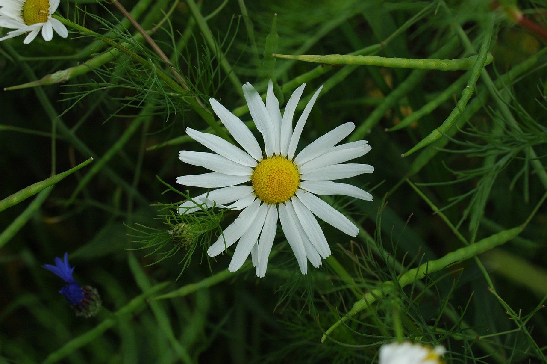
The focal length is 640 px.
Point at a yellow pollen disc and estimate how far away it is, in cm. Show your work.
Position in the image: (275, 179)
Endpoints: (258, 196), (294, 163)
Apparent size = √((294 - 258)² + (196 - 163)²) = 49 px
Physical size ≈ 1.2 cm
Distance from the camera = focal length × physical size / apparent size = 640 × 1.2 / 49 = 15.7 cm
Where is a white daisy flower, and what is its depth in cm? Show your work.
Position in the image: (275, 181)
Endpoints: (186, 128), (354, 235)
Apparent size = √((354 - 186)² + (235 - 128)²) = 199 px
Physical size ≈ 4.9 cm
Distance from the camera = focal length × physical size / apparent size = 640 × 4.9 / 199 = 15.8 cm
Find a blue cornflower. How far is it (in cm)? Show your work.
Position in the image: (74, 289)
Endpoints: (55, 257), (94, 313)
Apparent size = √((94 - 55)² + (313 - 257)²) = 68 px
Physical size ≈ 2.0 cm
Distance from the camera = focal length × physical size / apparent size = 640 × 2.0 / 68 = 18.8 cm
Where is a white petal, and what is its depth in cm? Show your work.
Position in the image: (215, 163)
Endpoints: (178, 154), (252, 172)
Apparent size = √((252 - 178)² + (172 - 154)²) = 76 px
Physical size ≈ 1.9 cm
Distance from the camera = focal length × physical size / apparent size = 640 × 1.9 / 76 = 16.0 cm
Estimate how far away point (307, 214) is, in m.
0.161
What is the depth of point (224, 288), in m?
0.235
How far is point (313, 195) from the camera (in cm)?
16.3
